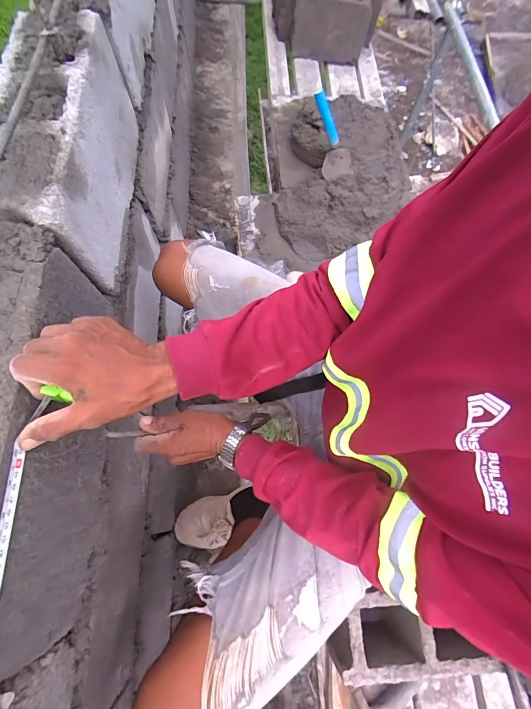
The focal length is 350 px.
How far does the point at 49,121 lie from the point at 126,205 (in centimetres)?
18.2

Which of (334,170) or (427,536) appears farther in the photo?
(334,170)

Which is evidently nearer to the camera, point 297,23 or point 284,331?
point 284,331

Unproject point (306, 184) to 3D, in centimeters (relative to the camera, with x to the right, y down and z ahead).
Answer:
(13.1, -54.9, 111.6)

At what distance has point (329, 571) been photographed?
1.483ft

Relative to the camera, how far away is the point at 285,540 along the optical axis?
48.5cm

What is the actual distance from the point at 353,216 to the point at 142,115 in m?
0.613

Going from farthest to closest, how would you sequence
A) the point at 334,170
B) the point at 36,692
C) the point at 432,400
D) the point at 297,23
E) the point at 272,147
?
the point at 297,23
the point at 272,147
the point at 334,170
the point at 36,692
the point at 432,400

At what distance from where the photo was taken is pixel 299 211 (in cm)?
106.5

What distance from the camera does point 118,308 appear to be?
566 millimetres

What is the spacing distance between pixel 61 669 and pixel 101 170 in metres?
0.629

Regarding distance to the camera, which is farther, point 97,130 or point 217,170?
point 217,170

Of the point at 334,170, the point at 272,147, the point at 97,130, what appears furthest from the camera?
the point at 272,147

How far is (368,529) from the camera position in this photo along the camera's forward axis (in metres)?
0.349

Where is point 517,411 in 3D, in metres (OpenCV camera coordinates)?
(0.143, 0.032, 0.196)

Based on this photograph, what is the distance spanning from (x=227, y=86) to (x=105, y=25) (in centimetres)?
132.7

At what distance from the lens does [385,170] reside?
1.192 metres

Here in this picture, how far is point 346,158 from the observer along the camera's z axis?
112.9 centimetres

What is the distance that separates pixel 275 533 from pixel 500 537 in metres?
0.358

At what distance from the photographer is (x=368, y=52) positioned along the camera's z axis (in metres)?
1.585

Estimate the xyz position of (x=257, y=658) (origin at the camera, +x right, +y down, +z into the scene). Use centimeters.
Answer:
(-0.9, 35.6, 40.5)

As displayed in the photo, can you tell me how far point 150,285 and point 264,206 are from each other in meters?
0.577

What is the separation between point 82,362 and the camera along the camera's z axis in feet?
0.981
